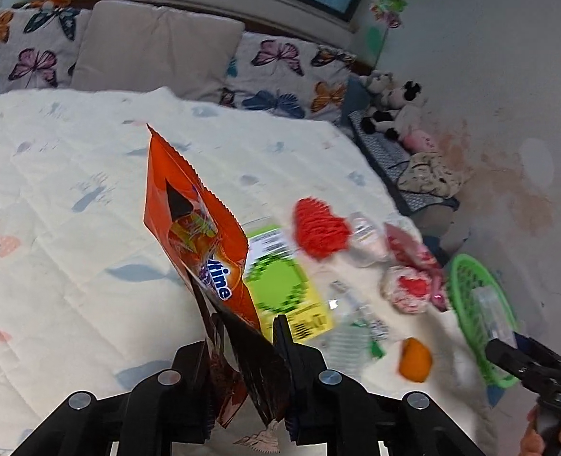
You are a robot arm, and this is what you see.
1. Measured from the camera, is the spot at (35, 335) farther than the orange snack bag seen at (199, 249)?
yes
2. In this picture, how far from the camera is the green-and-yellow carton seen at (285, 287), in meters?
about 0.218 m
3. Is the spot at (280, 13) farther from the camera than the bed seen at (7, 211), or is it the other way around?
the spot at (280, 13)
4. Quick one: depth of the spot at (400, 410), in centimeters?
about 6.4 cm
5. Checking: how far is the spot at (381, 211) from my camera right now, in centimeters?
about 47.3 cm
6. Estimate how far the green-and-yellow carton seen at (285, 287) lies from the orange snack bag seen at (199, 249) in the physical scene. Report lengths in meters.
about 0.139 m
